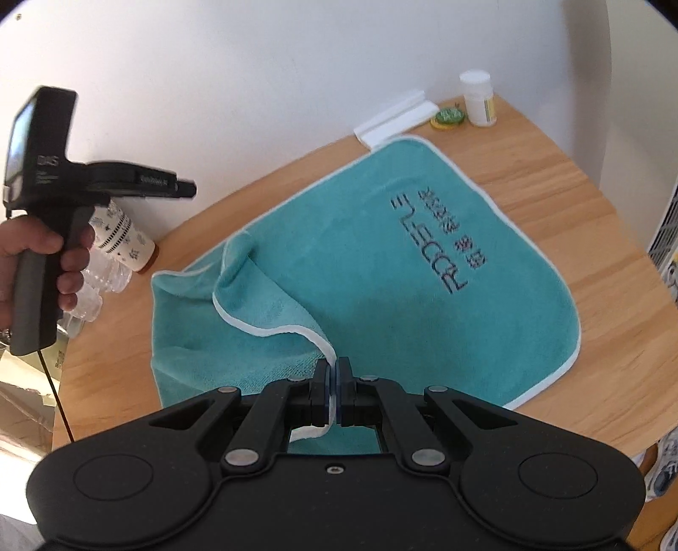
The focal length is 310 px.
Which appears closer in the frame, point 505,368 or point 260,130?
point 505,368

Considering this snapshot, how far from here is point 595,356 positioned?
0.570ft

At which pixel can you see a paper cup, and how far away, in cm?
(127, 241), 42.5 cm

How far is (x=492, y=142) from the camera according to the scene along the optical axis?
1.064 feet

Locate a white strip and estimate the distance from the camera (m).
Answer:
(398, 118), 0.401 m

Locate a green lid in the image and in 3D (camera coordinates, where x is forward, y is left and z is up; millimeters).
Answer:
[449,116], at (359, -150, 236)

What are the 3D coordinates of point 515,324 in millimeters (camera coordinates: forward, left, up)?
(206, -131, -26)

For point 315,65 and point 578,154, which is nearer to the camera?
point 315,65

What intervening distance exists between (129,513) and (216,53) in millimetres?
455

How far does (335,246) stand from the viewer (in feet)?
1.035

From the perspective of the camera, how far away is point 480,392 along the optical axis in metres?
0.195

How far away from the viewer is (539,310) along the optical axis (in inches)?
7.94

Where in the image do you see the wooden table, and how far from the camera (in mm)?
(551, 178), 266 mm

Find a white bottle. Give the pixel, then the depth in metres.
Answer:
[479,99], 0.313 metres

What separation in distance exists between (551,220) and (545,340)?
128 millimetres

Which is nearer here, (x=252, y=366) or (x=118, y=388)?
(x=252, y=366)

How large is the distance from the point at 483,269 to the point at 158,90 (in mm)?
461

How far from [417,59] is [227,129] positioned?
0.289 metres

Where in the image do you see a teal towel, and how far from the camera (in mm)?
(382, 262), 282 mm

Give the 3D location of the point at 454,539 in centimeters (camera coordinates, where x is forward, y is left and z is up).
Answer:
(3.4, -1.7, -3.8)

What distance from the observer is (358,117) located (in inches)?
16.46

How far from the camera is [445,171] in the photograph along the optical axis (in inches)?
12.20

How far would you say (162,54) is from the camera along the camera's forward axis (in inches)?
10.85
